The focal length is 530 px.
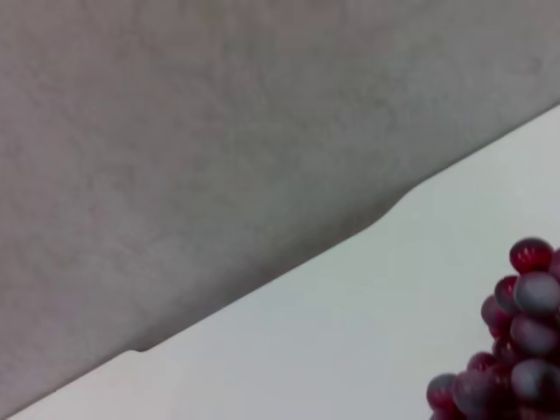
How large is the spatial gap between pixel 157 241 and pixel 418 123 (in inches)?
11.40

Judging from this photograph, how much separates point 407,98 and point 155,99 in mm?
223

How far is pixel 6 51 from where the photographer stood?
1.533ft

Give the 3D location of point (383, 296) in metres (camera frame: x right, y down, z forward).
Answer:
(0.073, 0.063, 0.395)

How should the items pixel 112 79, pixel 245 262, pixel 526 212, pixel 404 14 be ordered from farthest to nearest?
1. pixel 245 262
2. pixel 112 79
3. pixel 404 14
4. pixel 526 212

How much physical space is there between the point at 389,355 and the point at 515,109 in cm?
24.6

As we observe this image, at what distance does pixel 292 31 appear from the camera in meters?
0.438

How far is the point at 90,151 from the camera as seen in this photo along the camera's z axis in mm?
512

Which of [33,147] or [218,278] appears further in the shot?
[218,278]

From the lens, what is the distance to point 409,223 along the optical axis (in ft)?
1.463

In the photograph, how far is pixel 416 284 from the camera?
1.252 feet

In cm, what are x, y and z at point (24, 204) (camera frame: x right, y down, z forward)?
(-26.9, -0.7, 55.3)

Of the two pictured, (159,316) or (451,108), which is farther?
(159,316)

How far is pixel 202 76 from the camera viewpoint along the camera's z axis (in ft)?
1.522

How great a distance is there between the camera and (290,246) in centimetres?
54.6

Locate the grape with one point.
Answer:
(515, 350)

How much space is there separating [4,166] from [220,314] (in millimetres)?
261

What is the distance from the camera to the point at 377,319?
38.0 centimetres
